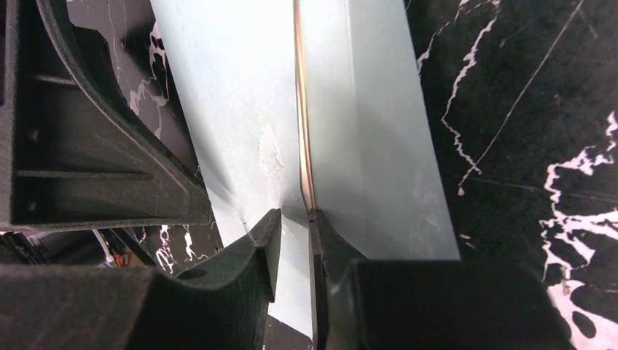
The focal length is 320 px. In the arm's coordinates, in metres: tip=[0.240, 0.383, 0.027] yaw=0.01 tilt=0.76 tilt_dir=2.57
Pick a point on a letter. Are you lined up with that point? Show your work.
Letter: at (300, 109)
Spot straight below the gripper: (304, 207)
Error right in the image ≈ -0.001 m
Error up in the image ≈ 0.049 m
Image right, in the arm's axes = (cos(yaw), sin(yaw)) = (cos(0.01), sin(0.01)) = (1.000, 0.010)
Image up, in the arm's axes = (-sin(yaw), cos(yaw)) = (-0.010, 1.000)
Move = error right × image right + error up × image up = -0.001 × (1.000, 0.010) + 0.049 × (-0.010, 1.000) = (-0.001, 0.049) m
Target = tip + move = (0.240, 0.383) + (-0.001, 0.049) = (0.239, 0.432) m
Distance to move = √((-0.001)² + 0.049²) = 0.049 m
Lined up (within 0.02 m)? 0.049 ≥ 0.02, so no
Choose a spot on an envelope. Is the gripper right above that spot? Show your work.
Envelope: at (226, 109)
Spot straight below the gripper: (304, 207)
Error right in the image ≈ -0.048 m
Error up in the image ≈ 0.041 m
Image right, in the arm's axes = (cos(yaw), sin(yaw)) = (cos(0.01), sin(0.01)) = (1.000, 0.010)
Image up, in the arm's axes = (-sin(yaw), cos(yaw)) = (-0.010, 1.000)
Move = error right × image right + error up × image up = -0.048 × (1.000, 0.010) + 0.041 × (-0.010, 1.000) = (-0.048, 0.041) m
Target = tip + move = (0.240, 0.383) + (-0.048, 0.041) = (0.192, 0.424) m
Distance to move = √((-0.048)² + 0.041²) = 0.063 m
Lined up (within 0.02 m)? 0.063 ≥ 0.02, so no
